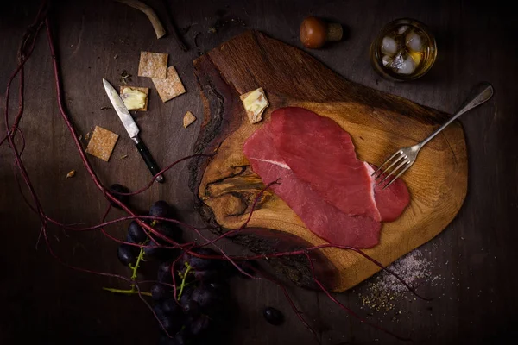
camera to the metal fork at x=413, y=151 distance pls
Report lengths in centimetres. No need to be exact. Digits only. 80
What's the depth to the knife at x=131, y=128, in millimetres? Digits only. 844
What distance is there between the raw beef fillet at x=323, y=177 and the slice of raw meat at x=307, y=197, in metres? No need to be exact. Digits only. 0.03
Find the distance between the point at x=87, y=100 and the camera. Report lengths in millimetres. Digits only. 864
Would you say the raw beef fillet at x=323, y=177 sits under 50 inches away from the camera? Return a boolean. True
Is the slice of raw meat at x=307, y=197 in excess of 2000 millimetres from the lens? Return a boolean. False
